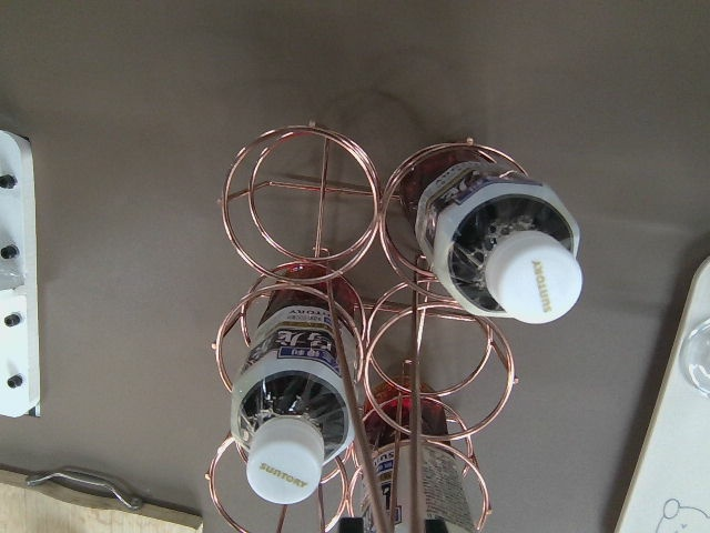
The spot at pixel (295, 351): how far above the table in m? 0.168 m.
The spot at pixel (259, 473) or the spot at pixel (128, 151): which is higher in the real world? The spot at pixel (259, 473).
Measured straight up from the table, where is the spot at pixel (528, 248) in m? 0.213 m.
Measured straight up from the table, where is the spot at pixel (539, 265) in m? 0.214 m.
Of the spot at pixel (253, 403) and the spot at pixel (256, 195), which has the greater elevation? The spot at pixel (253, 403).
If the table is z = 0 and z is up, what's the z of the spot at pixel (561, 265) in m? 0.213 m.
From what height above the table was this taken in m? 0.396 m.
